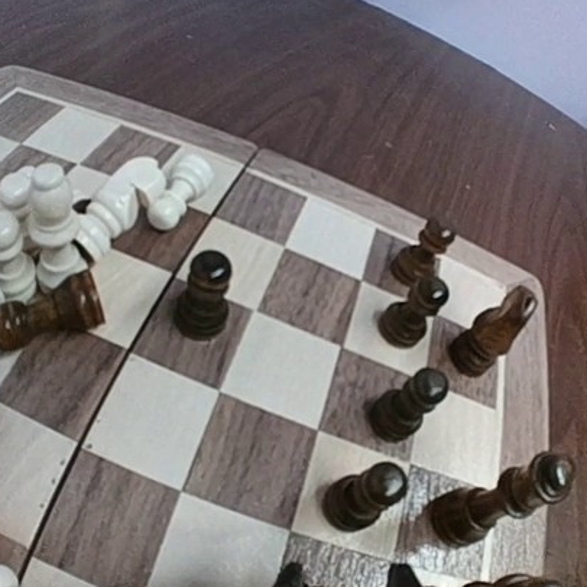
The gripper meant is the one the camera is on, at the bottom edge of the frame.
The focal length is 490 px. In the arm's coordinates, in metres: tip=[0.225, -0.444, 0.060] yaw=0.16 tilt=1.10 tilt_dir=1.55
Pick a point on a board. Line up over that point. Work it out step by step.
Board: at (133, 456)
Going straight down, the gripper lands at: (349, 584)
Gap right in the picture: about -0.051 m
Gap up in the picture: about 0.029 m
Picture right, in the arm's axes = (cos(yaw), sin(yaw)) = (cos(0.16), sin(0.16)) = (0.987, 0.159)
Picture up, in the arm's axes = (-sin(yaw), cos(yaw)) = (-0.159, 0.987)
Move = gap right * picture right + gap up * picture up = -0.051 * (0.987, 0.159) + 0.029 * (-0.159, 0.987) = (-0.055, 0.021) m
Target = tip + move = (0.225, -0.444) + (-0.055, 0.021) = (0.170, -0.423) m
Length of the move = sqrt((-0.055)^2 + 0.021^2) = 0.059 m
Lined up to begin with (within 0.02 m)? 0.059 >= 0.02, so no
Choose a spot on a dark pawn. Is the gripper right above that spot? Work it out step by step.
Dark pawn: at (354, 502)
Going straight down, the gripper lands at: (349, 584)
Gap right in the picture: about 0.005 m
Gap up in the picture: about 0.023 m
Picture right, in the arm's axes = (cos(yaw), sin(yaw)) = (cos(0.16), sin(0.16)) = (0.987, 0.159)
Picture up, in the arm's axes = (-sin(yaw), cos(yaw)) = (-0.159, 0.987)
Move = gap right * picture right + gap up * picture up = 0.005 * (0.987, 0.159) + 0.023 * (-0.159, 0.987) = (0.001, 0.023) m
Target = tip + move = (0.225, -0.444) + (0.001, 0.023) = (0.226, -0.421) m
Length of the move = sqrt(0.001^2 + 0.023^2) = 0.023 m
Lined up (within 0.02 m)? 0.023 >= 0.02, so no
